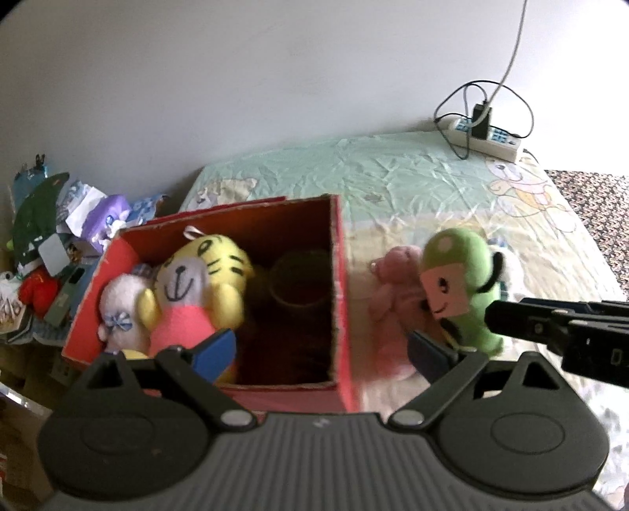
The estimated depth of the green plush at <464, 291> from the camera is 21.9 cm.
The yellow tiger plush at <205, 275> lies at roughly 26.2 cm from the camera.
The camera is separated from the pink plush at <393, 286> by 31.2 cm.
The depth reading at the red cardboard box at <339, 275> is 22.3 cm.
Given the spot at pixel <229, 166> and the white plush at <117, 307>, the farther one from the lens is the spot at pixel <229, 166>.
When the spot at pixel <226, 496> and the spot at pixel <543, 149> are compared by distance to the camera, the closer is the spot at pixel <226, 496>.
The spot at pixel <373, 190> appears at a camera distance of 48.4 cm.
